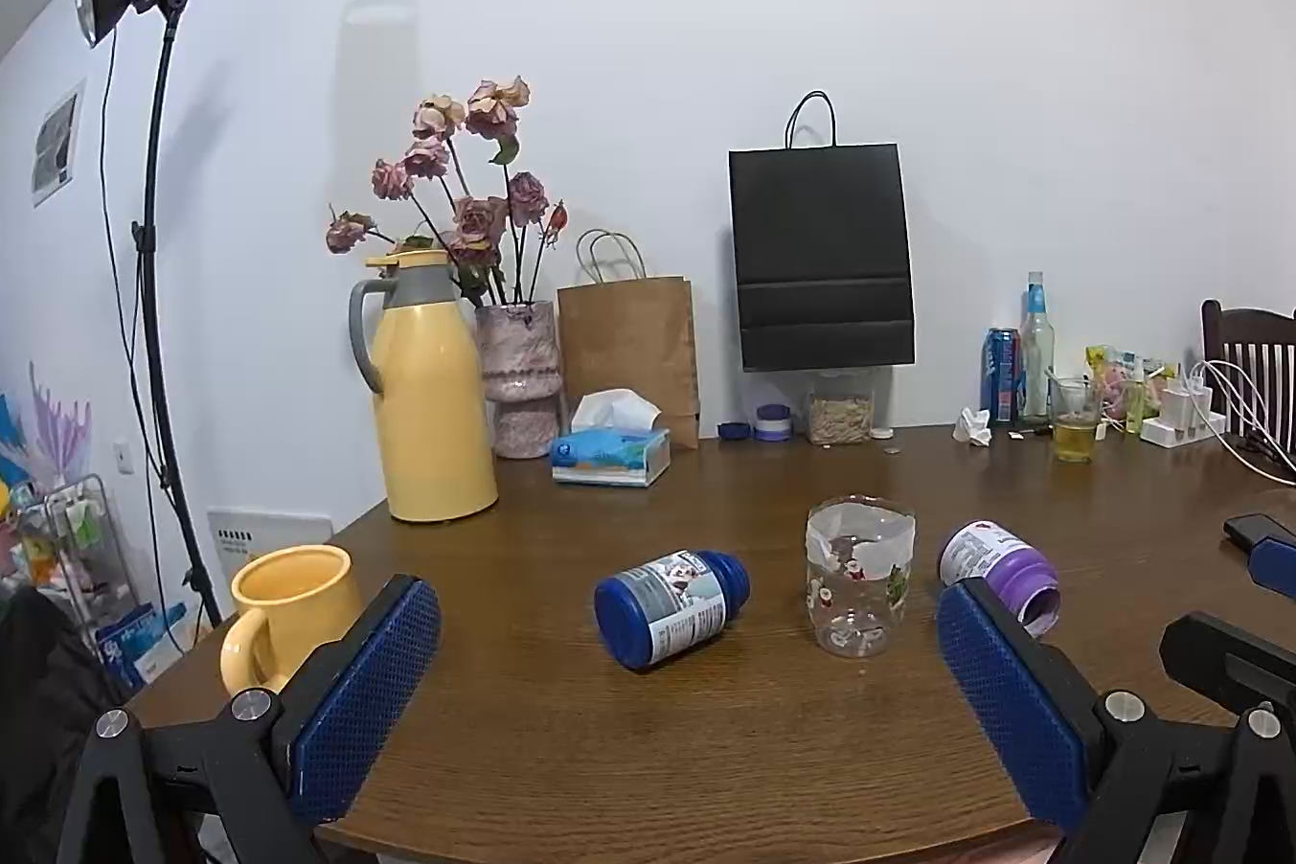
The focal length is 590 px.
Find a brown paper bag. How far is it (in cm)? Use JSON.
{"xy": [629, 332], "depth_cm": 88.5}
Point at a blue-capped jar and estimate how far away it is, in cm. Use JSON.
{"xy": [677, 601], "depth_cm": 35.1}
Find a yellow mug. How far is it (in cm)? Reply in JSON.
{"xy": [294, 622], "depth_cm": 29.2}
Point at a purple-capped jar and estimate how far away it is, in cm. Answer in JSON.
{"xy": [980, 549], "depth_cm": 36.2}
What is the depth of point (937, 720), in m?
0.28
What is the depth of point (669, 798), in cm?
24.3
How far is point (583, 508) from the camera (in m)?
0.66
